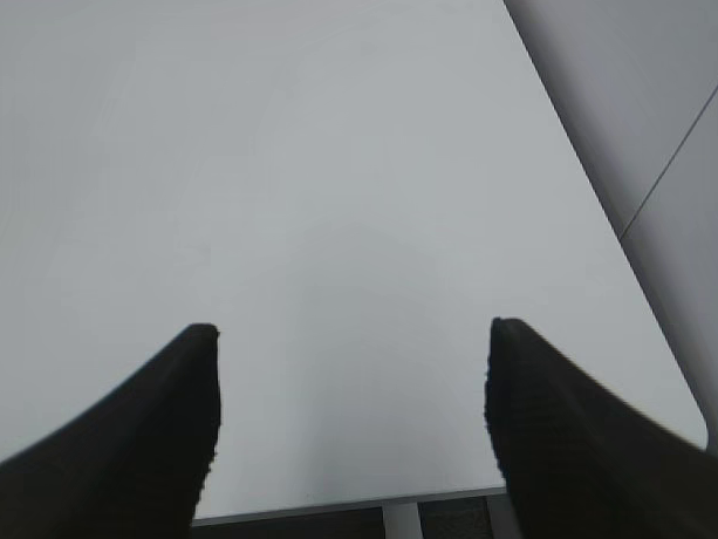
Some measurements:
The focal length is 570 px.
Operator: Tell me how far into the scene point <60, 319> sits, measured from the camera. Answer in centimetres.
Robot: 39.5
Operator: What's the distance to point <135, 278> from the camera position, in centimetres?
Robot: 41.6
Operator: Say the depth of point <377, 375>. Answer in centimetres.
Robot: 38.0
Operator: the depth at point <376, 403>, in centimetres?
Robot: 36.9
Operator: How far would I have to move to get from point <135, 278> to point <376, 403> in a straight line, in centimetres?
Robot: 19.4
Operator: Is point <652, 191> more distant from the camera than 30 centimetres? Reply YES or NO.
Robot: YES.
